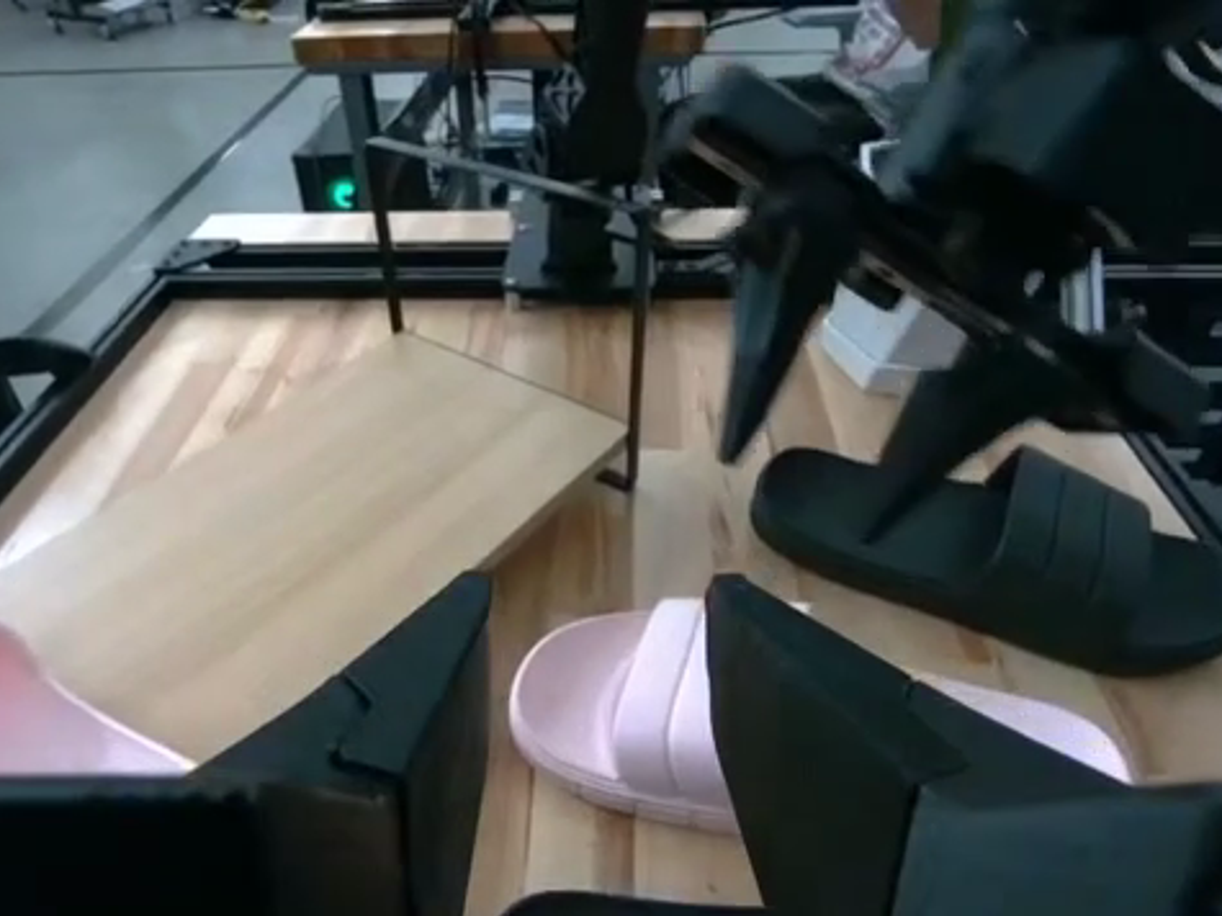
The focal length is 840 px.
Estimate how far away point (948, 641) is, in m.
0.428
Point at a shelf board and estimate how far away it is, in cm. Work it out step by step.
Pixel: (299, 490)
Edges: (66, 684), (554, 393)
Size in pixels = √((554 − 66)² + (684 − 393)²) = 568 px
True size ≈ 31.3 cm
Distance from the camera = focal length × true size / size in pixels = 840 × 31.3 / 568 = 46.3 cm
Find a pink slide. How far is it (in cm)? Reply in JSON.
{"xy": [672, 734], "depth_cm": 33.5}
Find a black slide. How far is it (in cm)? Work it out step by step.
Pixel: (1007, 539)
Edges: (975, 629), (1040, 450)
Size in pixels = √((1040 − 975)² + (629 − 450)²) = 190 px
True size ≈ 10.0 cm
Distance from the camera = focal length × true size / size in pixels = 840 × 10.0 / 190 = 44.2 cm
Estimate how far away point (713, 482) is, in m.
0.535
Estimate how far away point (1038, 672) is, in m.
0.410
